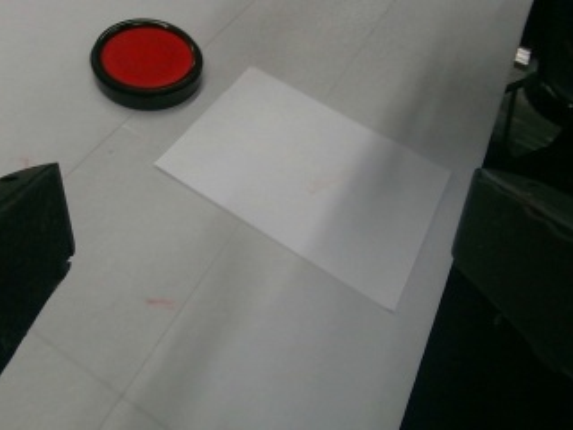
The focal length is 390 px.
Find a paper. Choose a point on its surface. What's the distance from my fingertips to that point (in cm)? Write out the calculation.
Where the fingertips would meet: at (253, 198), depth ~ 10.8 cm
Paper: at (305, 180), depth ~ 22.5 cm
Forward = object depth - fingertip depth = 22.5 - 10.8 = 11.7 cm
Right of the fingertips ~ 3.5 cm
Down from the fingertips ~ -1.6 cm
Total distance = sqrt(forward**2 + right**2 + down**2) = sqrt(11.7**2 + 3.5**2 + (-1.6)**2) = 12.3 cm
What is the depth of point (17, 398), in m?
0.15
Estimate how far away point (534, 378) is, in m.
0.18
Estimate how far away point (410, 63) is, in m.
0.29
